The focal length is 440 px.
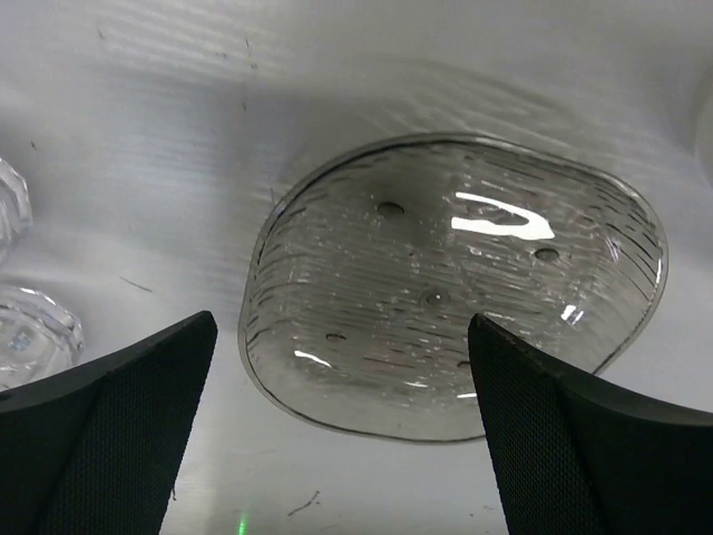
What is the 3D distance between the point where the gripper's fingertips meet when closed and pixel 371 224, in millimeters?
35

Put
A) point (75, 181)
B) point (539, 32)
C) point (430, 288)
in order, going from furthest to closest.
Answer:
point (430, 288)
point (75, 181)
point (539, 32)

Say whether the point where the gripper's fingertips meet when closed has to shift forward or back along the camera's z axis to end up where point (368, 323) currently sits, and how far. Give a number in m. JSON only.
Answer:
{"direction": "forward", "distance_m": 0.033}

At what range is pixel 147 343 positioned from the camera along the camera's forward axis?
0.111 m

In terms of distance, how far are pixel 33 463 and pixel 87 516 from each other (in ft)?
0.071

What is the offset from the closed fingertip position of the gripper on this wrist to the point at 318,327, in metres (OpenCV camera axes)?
(-0.010, 0.007, 0.034)

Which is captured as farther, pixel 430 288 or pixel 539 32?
pixel 430 288

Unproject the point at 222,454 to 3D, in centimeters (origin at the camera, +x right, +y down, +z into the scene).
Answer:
(-7.6, 10.3, 24.5)

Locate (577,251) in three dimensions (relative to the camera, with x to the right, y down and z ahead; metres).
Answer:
(0.082, -0.008, 0.162)

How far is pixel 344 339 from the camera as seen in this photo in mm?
188

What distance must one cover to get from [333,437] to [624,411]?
0.622 ft

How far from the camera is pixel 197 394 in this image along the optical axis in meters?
0.134

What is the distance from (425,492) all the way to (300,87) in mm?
254

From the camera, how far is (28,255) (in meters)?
0.158

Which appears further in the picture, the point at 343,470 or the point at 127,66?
the point at 343,470

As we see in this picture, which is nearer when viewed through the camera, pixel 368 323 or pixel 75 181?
pixel 75 181

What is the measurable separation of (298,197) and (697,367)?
20.6 cm

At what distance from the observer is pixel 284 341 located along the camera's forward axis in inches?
7.43

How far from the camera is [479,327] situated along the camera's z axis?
13.4cm

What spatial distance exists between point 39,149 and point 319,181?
0.087 m

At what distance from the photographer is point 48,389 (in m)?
0.082

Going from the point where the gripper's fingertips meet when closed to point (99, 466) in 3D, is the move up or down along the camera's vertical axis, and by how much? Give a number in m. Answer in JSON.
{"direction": "down", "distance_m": 0.021}

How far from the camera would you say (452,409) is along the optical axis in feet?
0.731

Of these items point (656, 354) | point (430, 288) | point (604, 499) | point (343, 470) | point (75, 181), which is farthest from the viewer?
point (343, 470)

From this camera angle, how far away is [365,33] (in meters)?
0.116

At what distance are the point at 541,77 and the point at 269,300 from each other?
0.121 meters

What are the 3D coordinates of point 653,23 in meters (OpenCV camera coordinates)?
(0.080, -0.067, 0.116)
